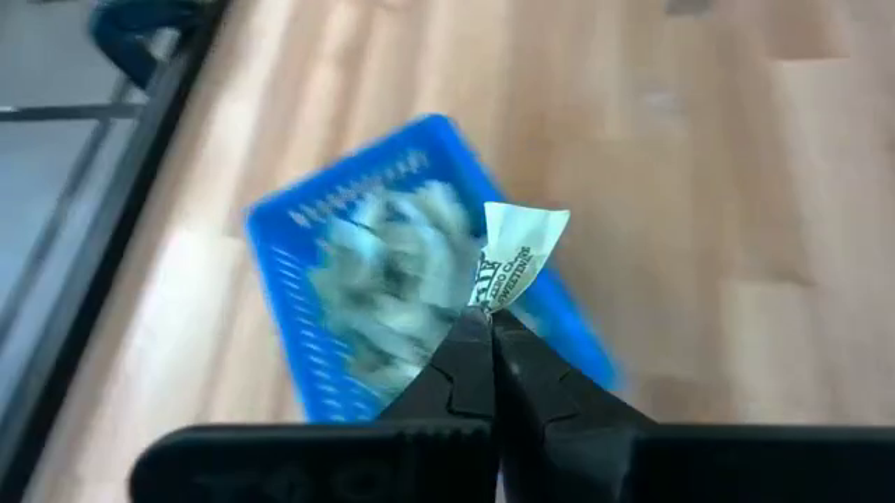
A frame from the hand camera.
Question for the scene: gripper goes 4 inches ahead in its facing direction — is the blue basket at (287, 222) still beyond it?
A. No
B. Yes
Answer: B
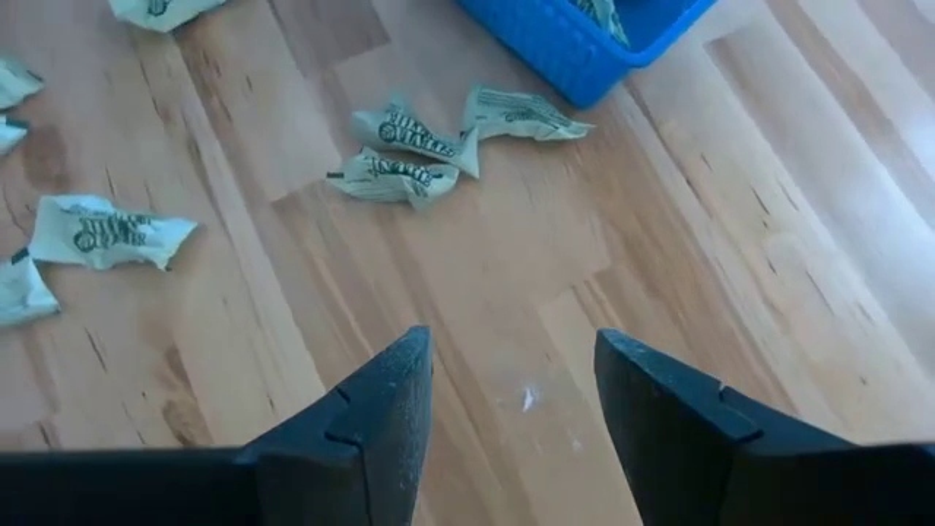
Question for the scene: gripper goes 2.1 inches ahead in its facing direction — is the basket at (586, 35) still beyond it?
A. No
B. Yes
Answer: B
